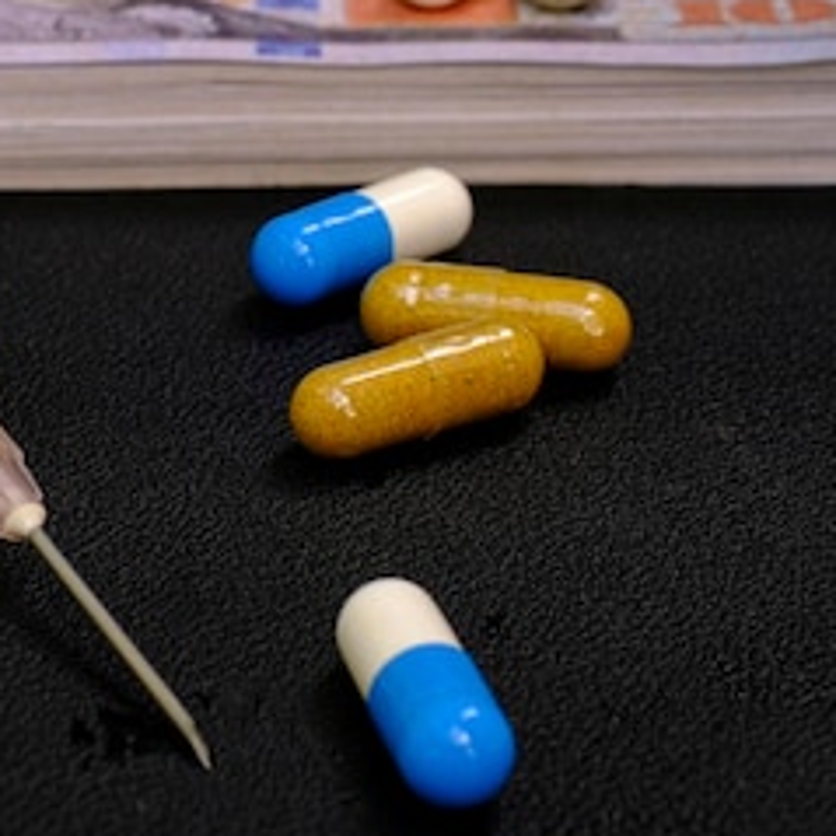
What's the distance from my viewpoint to the blue and white capsule at pixel (424,694)? [cm] Return JSON.
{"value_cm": 27.6}

Estimate the camera's range to point (694,36). [cm] Return JSON.
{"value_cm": 34.1}

what's the real distance the syringe needle at pixel (1,491) to the blue and white capsule at pixel (424,694)
[cm] Return JSON.
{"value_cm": 3.4}

I'd like the distance from the camera to the yellow capsule at pixel (498,295). [cm] Return JSON.
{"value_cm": 31.4}

What depth does the camera see the hundred dollar bill at pixel (236,61) at? [cm] Return JSON.
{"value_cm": 33.6}

